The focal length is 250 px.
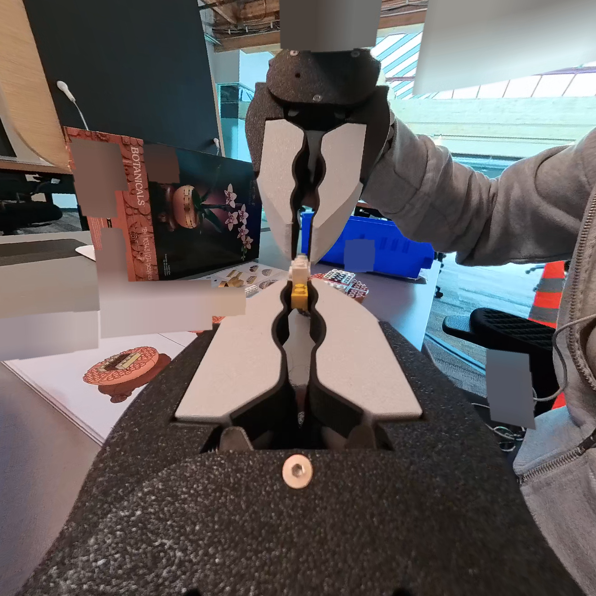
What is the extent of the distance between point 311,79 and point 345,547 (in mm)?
219

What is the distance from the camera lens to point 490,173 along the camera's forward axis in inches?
191.54

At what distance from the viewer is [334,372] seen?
7.5 centimetres

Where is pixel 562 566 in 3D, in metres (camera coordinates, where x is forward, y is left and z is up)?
(0.041, -0.044, -0.044)

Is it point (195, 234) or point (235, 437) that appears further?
point (195, 234)

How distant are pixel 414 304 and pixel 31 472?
1.550 ft

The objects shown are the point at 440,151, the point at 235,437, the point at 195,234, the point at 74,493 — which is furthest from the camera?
the point at 195,234

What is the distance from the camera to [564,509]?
0.179m

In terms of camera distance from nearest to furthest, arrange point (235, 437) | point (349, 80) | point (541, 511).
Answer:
point (235, 437) → point (349, 80) → point (541, 511)

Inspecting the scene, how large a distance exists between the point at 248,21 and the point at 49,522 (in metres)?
6.267

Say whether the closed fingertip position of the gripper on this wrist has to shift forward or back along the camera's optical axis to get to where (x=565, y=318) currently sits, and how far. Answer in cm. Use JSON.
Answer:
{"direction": "forward", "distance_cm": 8.4}

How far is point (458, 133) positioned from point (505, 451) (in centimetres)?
643.7

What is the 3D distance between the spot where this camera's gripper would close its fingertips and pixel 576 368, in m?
0.263

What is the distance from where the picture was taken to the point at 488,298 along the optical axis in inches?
101.52

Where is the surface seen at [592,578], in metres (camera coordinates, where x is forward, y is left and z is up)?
(0.155, -0.182, -0.174)

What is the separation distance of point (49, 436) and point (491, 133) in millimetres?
6679

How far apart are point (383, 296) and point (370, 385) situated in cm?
40.8

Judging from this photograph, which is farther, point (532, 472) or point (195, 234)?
point (195, 234)

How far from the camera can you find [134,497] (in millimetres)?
47

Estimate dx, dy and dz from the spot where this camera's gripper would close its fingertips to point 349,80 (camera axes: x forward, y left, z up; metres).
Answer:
(0.015, -0.033, 0.129)

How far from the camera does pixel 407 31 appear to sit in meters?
3.392

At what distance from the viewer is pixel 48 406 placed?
176mm

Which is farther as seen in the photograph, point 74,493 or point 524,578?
point 74,493

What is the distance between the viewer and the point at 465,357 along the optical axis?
1.531 metres

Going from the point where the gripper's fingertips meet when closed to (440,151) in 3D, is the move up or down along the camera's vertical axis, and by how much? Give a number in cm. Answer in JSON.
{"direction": "up", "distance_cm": 14.8}

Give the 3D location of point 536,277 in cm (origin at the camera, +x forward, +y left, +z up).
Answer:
(346.2, -330.2, 28.6)

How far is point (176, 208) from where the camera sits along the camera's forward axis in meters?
0.369
